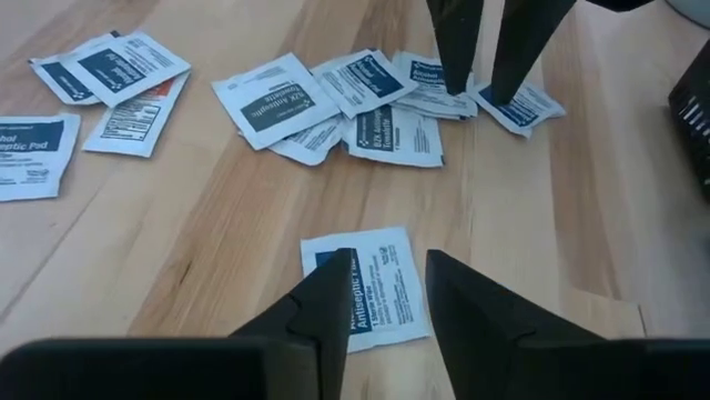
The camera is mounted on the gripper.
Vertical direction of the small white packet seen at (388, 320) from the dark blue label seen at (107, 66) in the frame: down
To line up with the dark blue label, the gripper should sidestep left.
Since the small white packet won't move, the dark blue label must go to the right in the image to meet it.
